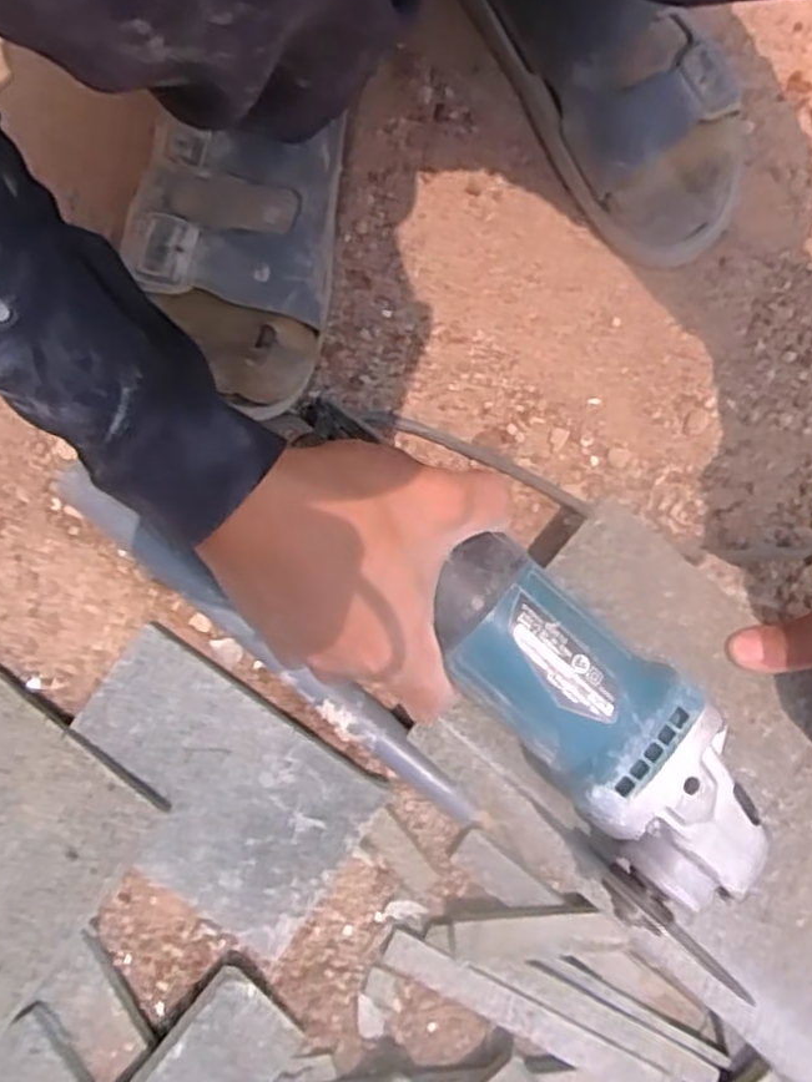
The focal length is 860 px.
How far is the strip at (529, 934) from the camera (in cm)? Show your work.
Endpoints: (452, 942), (624, 929)
Real size ≈ 8.4 cm
Size in pixels = √((624 - 452)² + (942 - 929)²) = 172 px
Depth = focal length × real size / size in pixels = 860 × 8.4 / 172 = 42.0 cm
